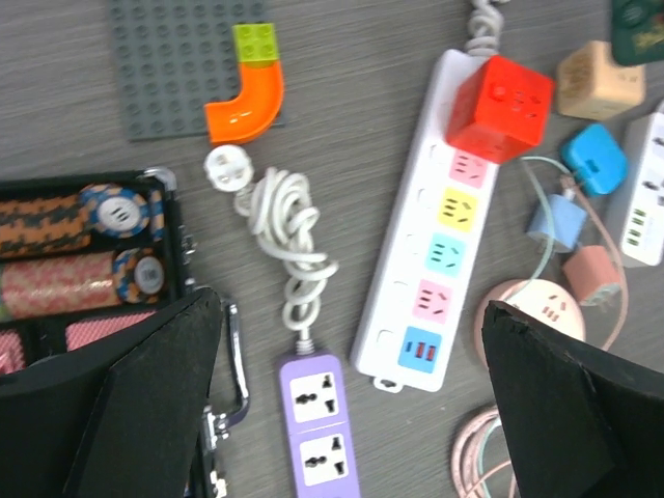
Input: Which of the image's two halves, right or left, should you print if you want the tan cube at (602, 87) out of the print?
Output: Left
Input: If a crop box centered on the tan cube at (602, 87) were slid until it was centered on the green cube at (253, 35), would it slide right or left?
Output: Left
